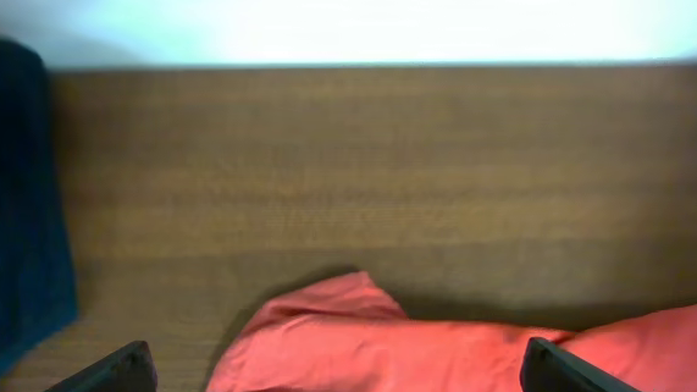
Operator: If someone looks at this photo as it is, which side, left or right, should they search for the navy garment at <14, 304>?
Robot: Left
Operator: If arms enter from the left and right edges of the photo and the nearer arm always does the grasp, should the right arm take the navy garment at <14, 304>?
Robot: No
